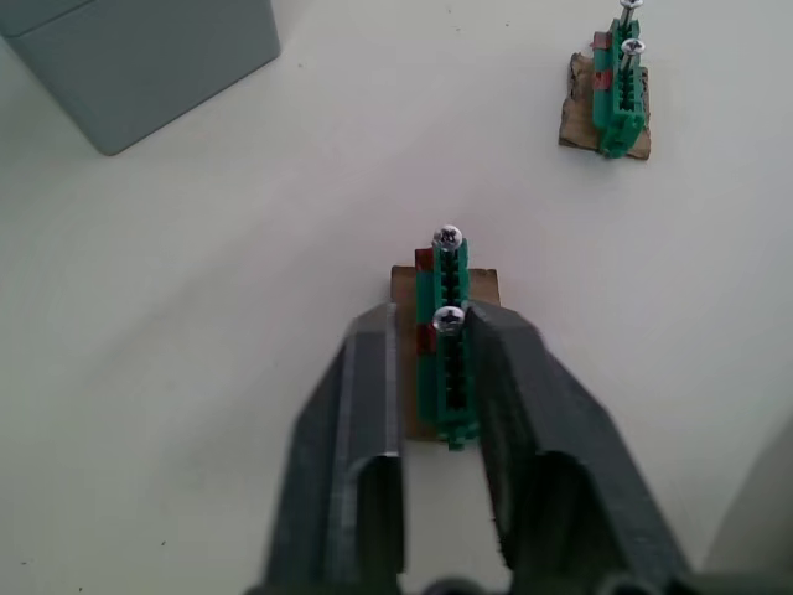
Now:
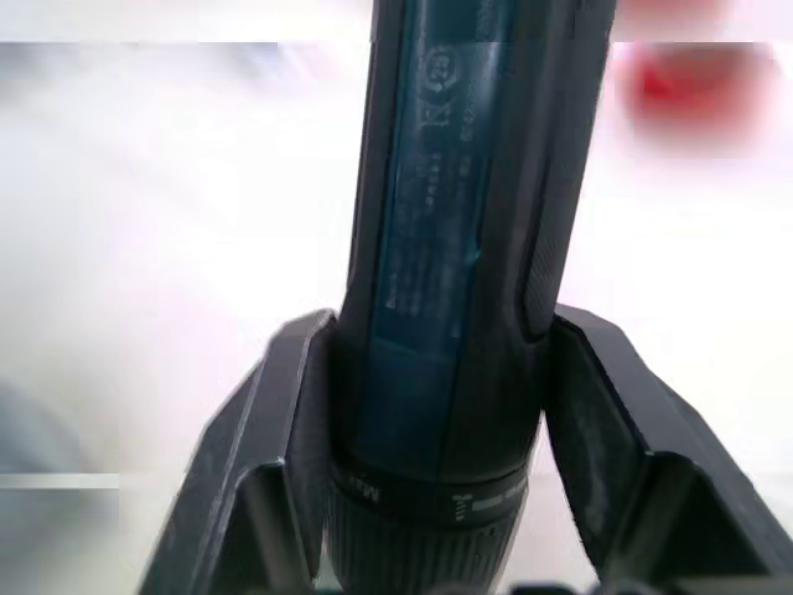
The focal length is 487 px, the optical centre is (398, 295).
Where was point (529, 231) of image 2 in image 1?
moved
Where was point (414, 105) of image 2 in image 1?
moved
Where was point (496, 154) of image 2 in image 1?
moved
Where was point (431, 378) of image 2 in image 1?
moved
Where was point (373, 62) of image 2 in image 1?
moved
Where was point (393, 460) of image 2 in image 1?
moved
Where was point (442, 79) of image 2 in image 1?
moved
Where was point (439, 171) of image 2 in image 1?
moved
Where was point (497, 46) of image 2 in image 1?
out of view
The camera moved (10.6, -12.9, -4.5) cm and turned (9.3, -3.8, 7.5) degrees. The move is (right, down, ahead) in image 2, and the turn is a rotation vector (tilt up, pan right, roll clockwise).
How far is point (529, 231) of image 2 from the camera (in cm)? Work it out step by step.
Same point in image 1: it moved, so can't triangulate
Depth ≈ 6.9 cm
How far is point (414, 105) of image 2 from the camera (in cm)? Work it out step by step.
Same point in image 1: it moved, so can't triangulate
Depth ≈ 6.6 cm
